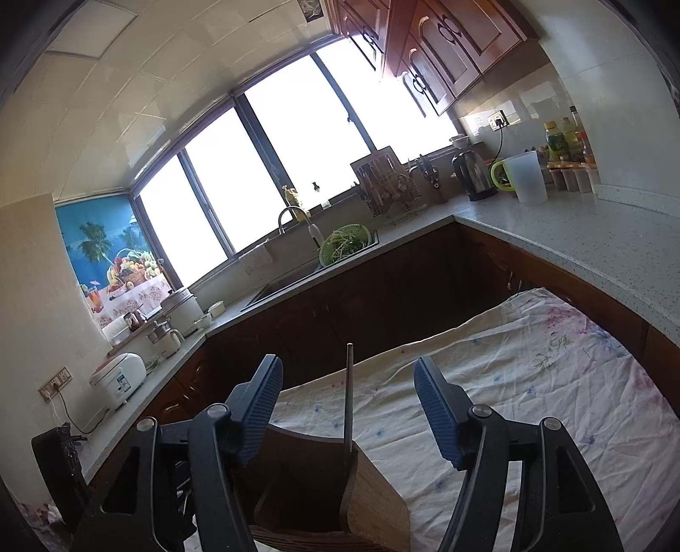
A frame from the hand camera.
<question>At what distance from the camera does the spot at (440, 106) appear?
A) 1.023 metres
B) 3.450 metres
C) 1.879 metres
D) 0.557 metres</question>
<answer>A</answer>
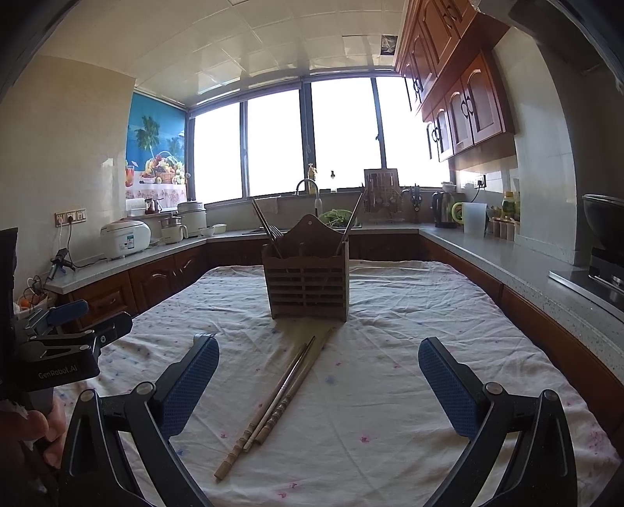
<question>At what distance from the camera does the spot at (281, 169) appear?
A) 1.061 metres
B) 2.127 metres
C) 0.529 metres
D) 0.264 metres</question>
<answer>B</answer>
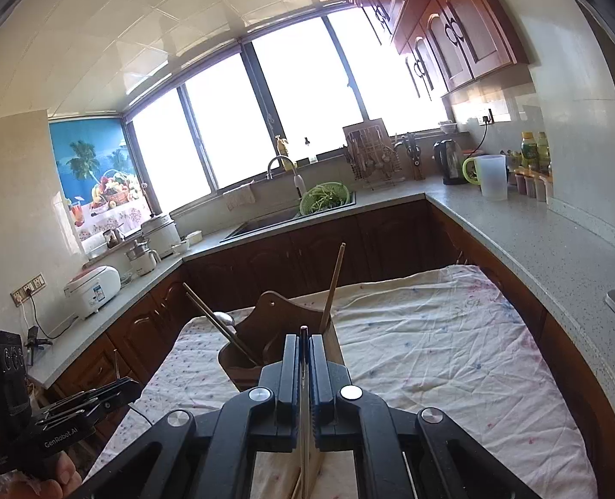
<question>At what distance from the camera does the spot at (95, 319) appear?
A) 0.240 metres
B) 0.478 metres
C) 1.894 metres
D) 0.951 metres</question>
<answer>D</answer>
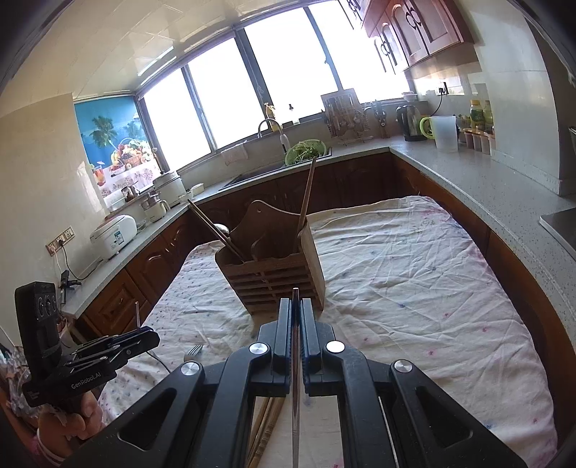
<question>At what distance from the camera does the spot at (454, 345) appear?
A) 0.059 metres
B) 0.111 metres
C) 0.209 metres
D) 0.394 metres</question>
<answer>C</answer>
